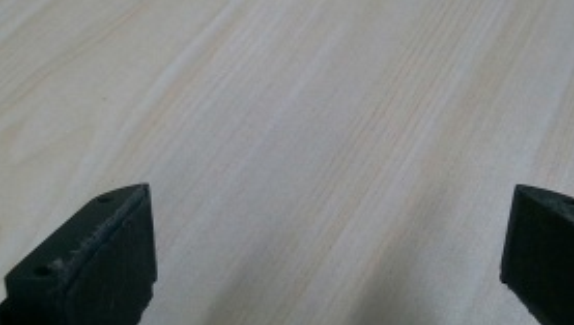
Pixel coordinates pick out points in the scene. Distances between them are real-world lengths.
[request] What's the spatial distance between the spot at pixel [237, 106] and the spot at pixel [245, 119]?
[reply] 0.006 metres or so.
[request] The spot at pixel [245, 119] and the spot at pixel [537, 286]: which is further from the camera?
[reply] The spot at pixel [245, 119], by depth.
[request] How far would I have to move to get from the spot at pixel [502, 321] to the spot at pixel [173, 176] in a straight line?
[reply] roughly 0.106 metres
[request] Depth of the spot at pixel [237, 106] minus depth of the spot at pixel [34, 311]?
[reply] 0.093 metres, approximately.
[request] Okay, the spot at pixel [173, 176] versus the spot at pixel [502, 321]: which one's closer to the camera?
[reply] The spot at pixel [502, 321], by the look of it.
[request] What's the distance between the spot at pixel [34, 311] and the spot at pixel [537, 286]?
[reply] About 0.088 metres, straight-line.
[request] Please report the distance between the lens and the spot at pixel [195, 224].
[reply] Looks like 0.136 metres.
